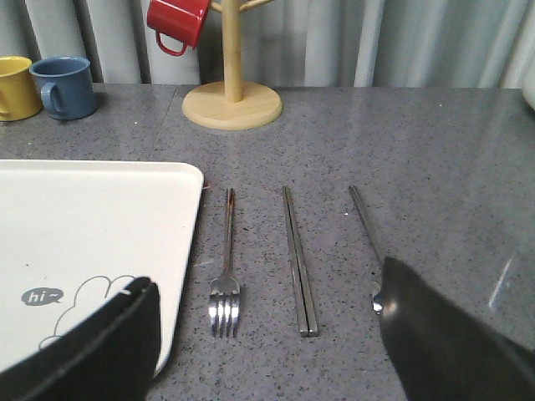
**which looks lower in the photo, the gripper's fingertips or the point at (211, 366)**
The point at (211, 366)

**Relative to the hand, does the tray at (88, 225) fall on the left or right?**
Left

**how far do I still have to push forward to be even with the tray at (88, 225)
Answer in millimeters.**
263 mm

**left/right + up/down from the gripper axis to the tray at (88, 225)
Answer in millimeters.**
Left 176 mm and down 101 mm

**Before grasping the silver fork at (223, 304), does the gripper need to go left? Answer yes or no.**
Yes

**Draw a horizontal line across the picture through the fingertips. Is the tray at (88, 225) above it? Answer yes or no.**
Yes

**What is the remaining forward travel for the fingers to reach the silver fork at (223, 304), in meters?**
0.177 m

